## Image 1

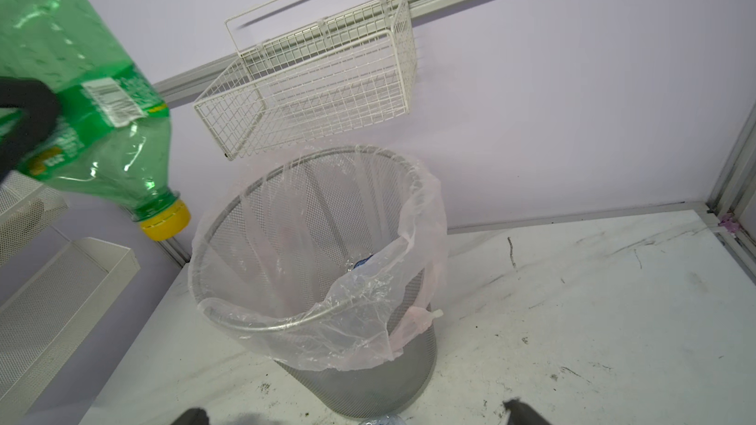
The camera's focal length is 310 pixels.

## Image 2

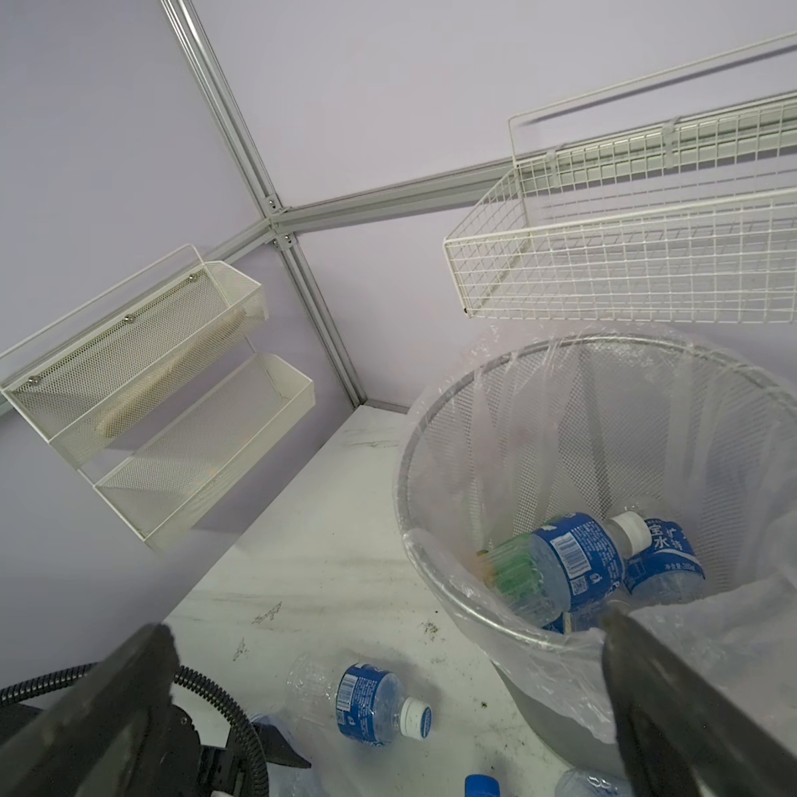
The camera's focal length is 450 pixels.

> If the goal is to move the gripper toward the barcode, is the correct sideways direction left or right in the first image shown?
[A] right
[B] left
[B] left
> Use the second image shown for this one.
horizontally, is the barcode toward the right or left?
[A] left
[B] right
[B] right
